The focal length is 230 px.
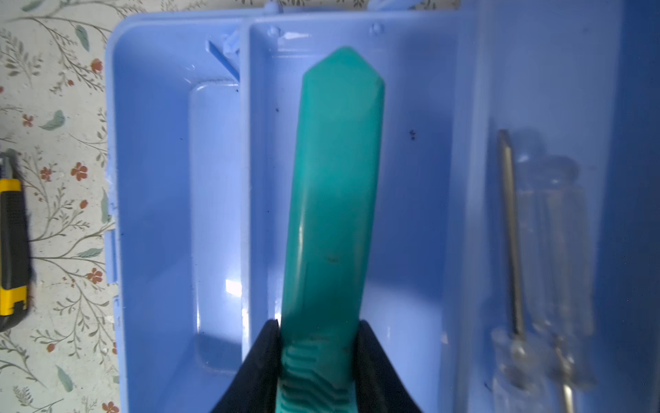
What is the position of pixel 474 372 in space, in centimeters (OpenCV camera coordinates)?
(6.2, 6.3, 9.1)

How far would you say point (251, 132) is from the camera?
0.107 metres

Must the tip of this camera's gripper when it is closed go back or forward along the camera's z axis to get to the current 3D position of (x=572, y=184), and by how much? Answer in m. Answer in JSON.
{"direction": "back", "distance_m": 0.019}

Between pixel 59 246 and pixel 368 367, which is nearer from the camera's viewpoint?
pixel 368 367

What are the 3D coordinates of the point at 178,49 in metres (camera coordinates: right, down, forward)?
(-0.093, -0.095, 0.154)

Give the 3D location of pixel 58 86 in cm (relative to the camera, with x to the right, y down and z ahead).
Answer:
(-24.6, -10.2, 21.8)

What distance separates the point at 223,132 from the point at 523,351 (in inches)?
8.87

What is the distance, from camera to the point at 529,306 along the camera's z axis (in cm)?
8.2

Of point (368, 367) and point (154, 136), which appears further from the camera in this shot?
point (154, 136)

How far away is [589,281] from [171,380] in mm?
265

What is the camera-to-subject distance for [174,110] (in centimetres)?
18.6

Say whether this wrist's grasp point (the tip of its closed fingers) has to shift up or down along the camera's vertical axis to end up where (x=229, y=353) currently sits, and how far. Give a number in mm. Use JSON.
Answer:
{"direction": "down", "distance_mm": 84}

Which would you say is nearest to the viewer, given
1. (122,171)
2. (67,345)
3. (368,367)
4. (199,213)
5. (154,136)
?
(368,367)

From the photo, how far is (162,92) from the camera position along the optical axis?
0.172 m

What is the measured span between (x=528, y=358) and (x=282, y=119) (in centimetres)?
13.8

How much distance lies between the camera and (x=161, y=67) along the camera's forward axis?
0.536 feet

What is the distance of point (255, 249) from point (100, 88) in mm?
232

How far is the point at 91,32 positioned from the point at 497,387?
14.52 inches

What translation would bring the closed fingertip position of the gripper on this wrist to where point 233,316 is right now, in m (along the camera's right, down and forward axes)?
(-0.078, 0.050, 0.121)

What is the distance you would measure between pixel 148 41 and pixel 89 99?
131 mm

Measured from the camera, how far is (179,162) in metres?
0.194

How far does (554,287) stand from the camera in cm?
7.9

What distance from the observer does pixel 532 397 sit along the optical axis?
8.0cm

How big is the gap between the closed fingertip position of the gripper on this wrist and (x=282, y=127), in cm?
9.3

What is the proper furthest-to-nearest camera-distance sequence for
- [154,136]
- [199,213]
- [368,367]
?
[199,213] > [154,136] > [368,367]

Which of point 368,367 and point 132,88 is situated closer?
point 368,367

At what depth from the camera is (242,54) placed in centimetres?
10.3
